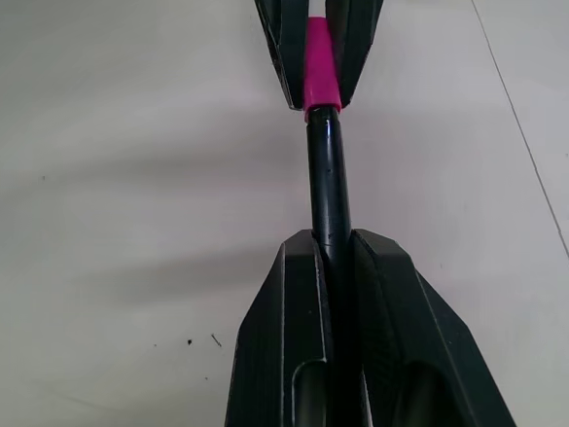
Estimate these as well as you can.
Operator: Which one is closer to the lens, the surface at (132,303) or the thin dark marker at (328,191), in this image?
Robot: The thin dark marker at (328,191).
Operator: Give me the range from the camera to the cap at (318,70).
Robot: 110 millimetres.
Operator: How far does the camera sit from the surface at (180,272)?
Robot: 159 millimetres.
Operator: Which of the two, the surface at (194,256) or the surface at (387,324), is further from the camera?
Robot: The surface at (194,256).
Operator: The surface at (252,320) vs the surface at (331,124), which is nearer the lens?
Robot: The surface at (252,320).
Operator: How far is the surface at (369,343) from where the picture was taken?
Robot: 71 millimetres.
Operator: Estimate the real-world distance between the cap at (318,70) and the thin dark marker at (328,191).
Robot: 39 millimetres.
